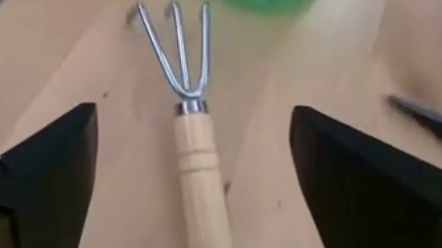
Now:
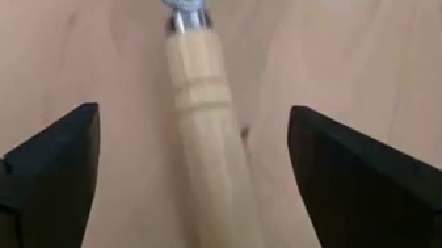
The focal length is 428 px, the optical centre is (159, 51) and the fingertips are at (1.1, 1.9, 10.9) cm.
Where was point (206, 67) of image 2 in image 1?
[202, 141]
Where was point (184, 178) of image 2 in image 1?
[181, 219]
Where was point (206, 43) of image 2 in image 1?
[203, 123]
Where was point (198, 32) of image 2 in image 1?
[198, 115]
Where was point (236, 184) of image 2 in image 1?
[218, 224]
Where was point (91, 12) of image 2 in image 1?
[118, 90]
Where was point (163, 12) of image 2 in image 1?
[173, 97]
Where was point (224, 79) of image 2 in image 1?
[214, 149]
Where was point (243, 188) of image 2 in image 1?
[223, 225]
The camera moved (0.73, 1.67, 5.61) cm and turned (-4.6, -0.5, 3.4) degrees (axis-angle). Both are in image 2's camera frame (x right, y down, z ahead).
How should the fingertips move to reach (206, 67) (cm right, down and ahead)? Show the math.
Same point in image 1: (202, 141)
Lens distortion: small
Without the rotation = (202, 141) rotated by (4.6, 0.5, -3.4) degrees = (209, 103)
Parallax in y = 103 - 67 = 36 px
Pixels from centre = 103 - 51 = 52 px
Depth = (focal length · move down - pixels from centre · move ahead) / parallax = (428 · 1.67 - 52 · 5.61) / 36 = (714.76 - 291.72) / 36 = 423.04 / 36 = 11.8 cm
Right of the camera = (x - centre x) · depth / focal length = (206 - 159) · 11.8 / 428 = 1.3 cm
Down from the camera = (y - centre y) · depth / focal length = (67 - 51) · 11.8 / 428 = 0.4 cm
From the fingertips = (right, down, depth) - fingertips = (1.3, 0.4, 11.8) - (1.1, 1.9, 10.9) = (0.2, -1.5, 0.9) cm
Between the fingers? maybe
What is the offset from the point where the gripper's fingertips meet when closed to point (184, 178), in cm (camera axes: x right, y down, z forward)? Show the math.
Same point in image 1: (181, 219)
Lens distortion: small
Without the rotation = (181, 219) rotated by (4.6, 0.5, -3.4) degrees = (193, 179)
Parallax in x = 193 - 184 = 9 px, too small to triangulate
Estimated depth ≈ 13.0 cm
Right of the camera = (x - centre x) · depth / focal length = (184 - 159) · 13.0 / 428 = 0.8 cm
Down from the camera = (y - centre y) · depth / focal length = (178 - 51) · 13.0 / 428 = 3.9 cm
From the fingertips = (right, down, depth) - fingertips = (0.8, 3.9, 13.0) - (1.1, 1.9, 10.9) = (-0.3, 2.0, 2.1) cm
Between the fingers? no
